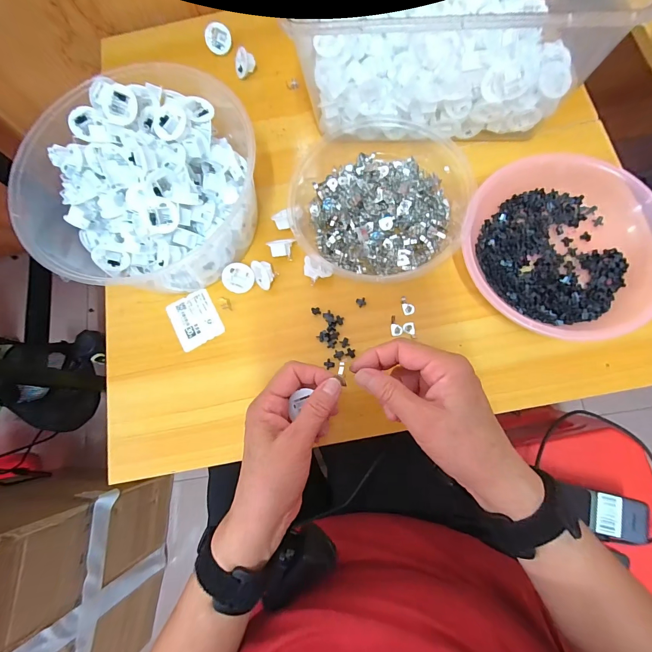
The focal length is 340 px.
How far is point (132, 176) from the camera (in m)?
0.315
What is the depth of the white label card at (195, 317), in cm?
38.1
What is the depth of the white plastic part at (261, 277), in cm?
36.9
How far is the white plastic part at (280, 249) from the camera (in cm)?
37.7
